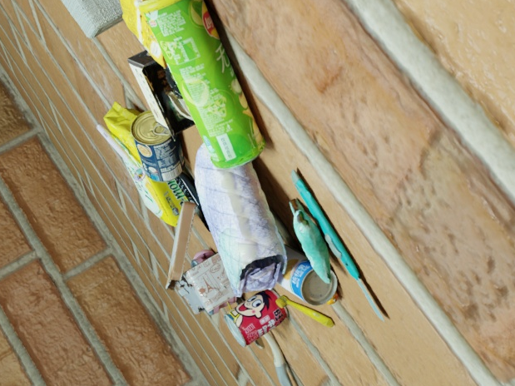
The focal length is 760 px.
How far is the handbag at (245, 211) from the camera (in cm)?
100.8
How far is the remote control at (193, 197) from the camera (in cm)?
139.3
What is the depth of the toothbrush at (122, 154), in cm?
143.0
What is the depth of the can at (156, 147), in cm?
130.4
